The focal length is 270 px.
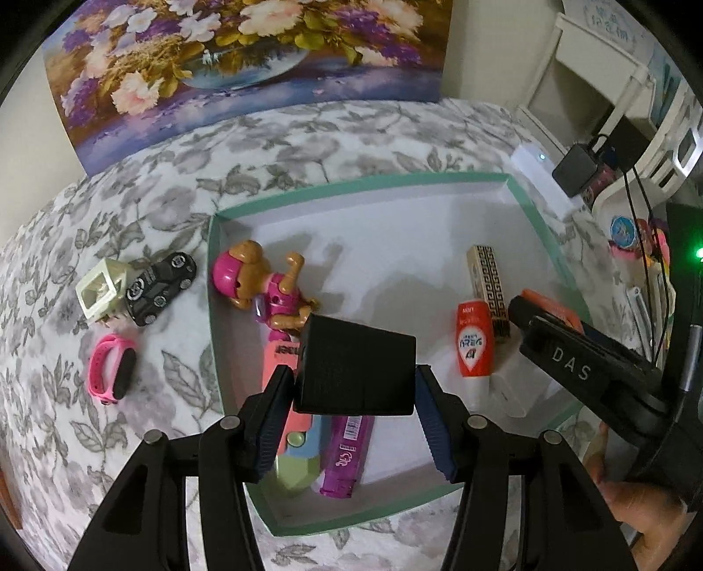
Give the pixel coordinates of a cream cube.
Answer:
[101, 289]

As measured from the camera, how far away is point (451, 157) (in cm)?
26.3

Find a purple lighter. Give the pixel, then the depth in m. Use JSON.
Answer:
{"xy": [345, 457], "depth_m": 0.146}

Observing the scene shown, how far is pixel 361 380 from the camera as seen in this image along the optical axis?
0.107m

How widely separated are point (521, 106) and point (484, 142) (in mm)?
292

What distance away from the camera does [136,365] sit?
167 mm

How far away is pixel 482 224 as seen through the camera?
231 millimetres

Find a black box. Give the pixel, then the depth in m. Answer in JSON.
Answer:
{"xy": [356, 366], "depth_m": 0.108}

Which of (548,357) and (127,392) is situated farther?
(127,392)

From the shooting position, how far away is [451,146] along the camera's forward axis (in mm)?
279

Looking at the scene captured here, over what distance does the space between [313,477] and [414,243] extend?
0.625 feet

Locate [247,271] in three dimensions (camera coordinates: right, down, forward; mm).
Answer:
(-65, -20, 162)

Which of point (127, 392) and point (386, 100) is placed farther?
point (386, 100)

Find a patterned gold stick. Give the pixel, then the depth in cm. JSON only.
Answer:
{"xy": [488, 281], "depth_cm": 19.0}

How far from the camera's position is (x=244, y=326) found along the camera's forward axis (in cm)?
18.2

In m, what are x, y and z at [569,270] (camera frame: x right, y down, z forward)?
(0.204, -0.029, 0.189)

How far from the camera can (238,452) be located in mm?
65

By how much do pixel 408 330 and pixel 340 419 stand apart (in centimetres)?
7.8

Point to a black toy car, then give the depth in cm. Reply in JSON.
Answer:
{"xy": [161, 288], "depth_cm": 17.3}

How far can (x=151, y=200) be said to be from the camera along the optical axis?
0.747ft

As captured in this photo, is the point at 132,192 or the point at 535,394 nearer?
the point at 535,394

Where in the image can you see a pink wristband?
[110, 366]

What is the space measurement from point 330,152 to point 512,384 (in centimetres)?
27.2
